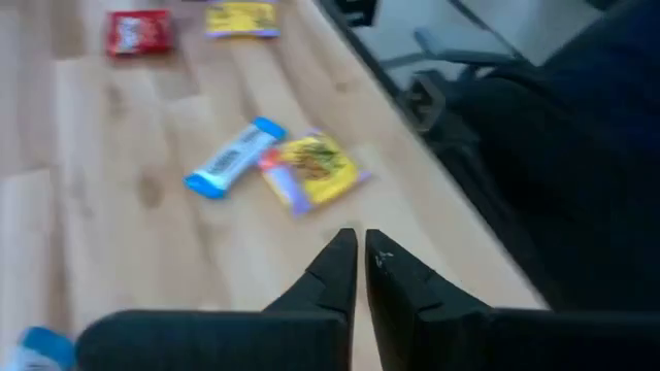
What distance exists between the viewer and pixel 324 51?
1.304ft

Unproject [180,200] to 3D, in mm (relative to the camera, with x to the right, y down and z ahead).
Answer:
(-126, 10, 278)

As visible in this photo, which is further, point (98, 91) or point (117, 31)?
point (117, 31)

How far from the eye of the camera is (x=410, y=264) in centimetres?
7.8

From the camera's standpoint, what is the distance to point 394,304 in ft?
0.230

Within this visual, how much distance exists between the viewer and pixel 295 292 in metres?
0.065

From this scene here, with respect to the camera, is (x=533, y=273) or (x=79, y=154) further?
(x=79, y=154)

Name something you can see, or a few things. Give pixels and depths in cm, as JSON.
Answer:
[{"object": "yellow packet", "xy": [314, 171], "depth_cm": 28.8}, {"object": "blue bar", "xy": [232, 168], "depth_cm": 28.8}]

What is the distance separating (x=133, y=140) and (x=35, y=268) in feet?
0.413

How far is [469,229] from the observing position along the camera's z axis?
287 mm

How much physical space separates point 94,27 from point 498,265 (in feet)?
1.634

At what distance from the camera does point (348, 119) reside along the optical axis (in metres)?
0.342

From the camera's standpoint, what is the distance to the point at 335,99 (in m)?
0.357

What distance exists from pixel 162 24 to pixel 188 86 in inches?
3.90

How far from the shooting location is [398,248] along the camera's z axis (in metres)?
0.087

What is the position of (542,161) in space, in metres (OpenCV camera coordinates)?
(0.212, -0.027, 0.334)

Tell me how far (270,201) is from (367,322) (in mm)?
124

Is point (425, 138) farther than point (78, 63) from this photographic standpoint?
No
